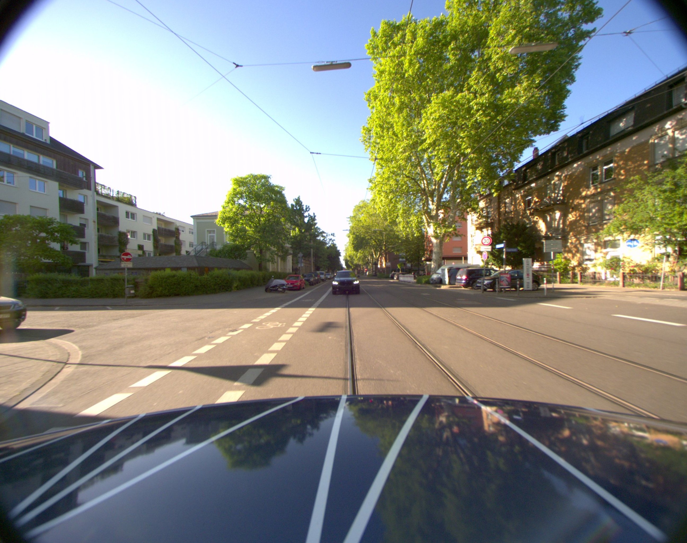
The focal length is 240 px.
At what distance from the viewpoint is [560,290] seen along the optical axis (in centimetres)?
1710

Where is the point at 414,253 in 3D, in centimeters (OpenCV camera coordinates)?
(1840, -561, 6399)

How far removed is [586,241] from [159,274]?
3578 centimetres

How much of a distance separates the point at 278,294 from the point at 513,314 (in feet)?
49.6

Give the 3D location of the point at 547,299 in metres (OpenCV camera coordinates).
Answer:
(10.71, 1.31, 12.73)

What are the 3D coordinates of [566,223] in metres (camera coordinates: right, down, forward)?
(22.59, -5.16, 24.62)

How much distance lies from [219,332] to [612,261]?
2658 centimetres

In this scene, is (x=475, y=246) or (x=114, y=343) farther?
(x=475, y=246)

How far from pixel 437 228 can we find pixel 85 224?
4215cm

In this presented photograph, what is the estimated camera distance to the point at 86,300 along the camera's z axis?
52.7ft

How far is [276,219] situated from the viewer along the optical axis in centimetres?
2915

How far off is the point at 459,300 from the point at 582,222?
19768 mm

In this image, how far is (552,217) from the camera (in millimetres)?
26427

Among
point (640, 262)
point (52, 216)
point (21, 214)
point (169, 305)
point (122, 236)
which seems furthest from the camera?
point (122, 236)

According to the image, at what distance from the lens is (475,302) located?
39.8 feet

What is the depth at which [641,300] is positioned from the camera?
36.3 feet

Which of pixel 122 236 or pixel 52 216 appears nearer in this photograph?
pixel 52 216

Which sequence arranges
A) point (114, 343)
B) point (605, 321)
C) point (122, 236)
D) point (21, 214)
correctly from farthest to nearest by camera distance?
1. point (122, 236)
2. point (21, 214)
3. point (605, 321)
4. point (114, 343)

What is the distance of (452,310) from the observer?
1010 centimetres

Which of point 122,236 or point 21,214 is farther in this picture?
point 122,236

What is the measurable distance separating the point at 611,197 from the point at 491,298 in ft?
55.5

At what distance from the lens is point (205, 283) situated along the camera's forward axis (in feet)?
56.9

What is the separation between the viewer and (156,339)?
652cm
